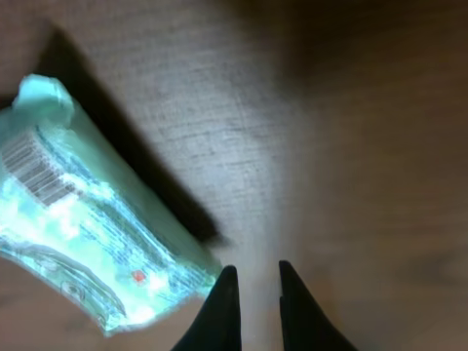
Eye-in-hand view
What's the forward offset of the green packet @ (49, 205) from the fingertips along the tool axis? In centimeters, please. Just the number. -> 2
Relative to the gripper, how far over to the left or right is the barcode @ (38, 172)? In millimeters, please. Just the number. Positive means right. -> -67
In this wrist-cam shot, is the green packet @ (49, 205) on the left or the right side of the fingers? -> left
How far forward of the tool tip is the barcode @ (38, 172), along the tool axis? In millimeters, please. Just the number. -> 19
